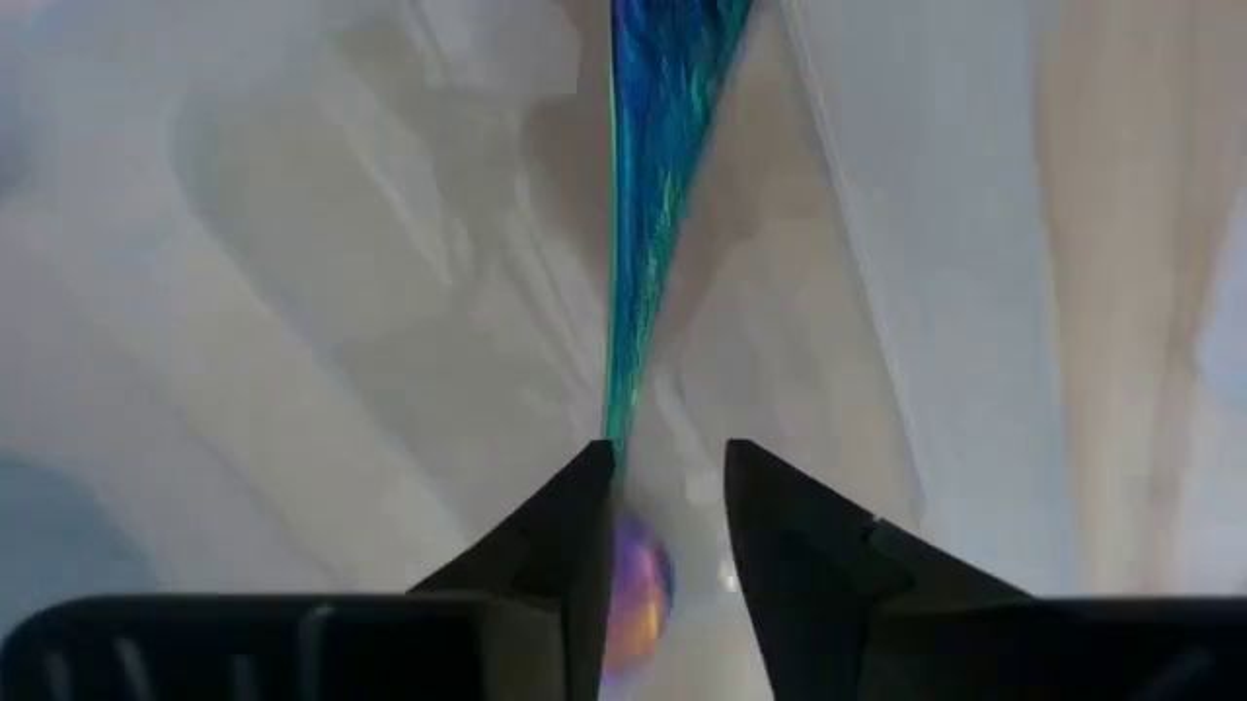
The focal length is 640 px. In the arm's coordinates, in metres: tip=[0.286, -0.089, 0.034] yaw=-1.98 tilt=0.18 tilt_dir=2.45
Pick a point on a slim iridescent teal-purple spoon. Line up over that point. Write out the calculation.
Slim iridescent teal-purple spoon: pixel (655, 176)
Going straight down, the gripper lands at: (675, 350)
Offset right in the image ≈ -0.007 m
Offset up in the image ≈ 0.043 m
Image right, in the arm's axes = (cos(yaw), sin(yaw)) = (cos(-1.98), sin(-1.98)) = (-0.398, -0.917)
Image up, in the arm's axes = (-sin(yaw), cos(yaw)) = (0.917, -0.398)
Move = offset right · image right + offset up · image up = -0.007 · (-0.398, -0.917) + 0.043 · (0.917, -0.398) = (0.042, -0.011) m
Goal = tip + move = (0.286, -0.089) + (0.042, -0.011) = (0.328, -0.100) m
Distance to move = √(0.042² + (-0.011)²) = 0.043 m
Already lined up (within 0.02 m)? 0.043 ≥ 0.02, so no
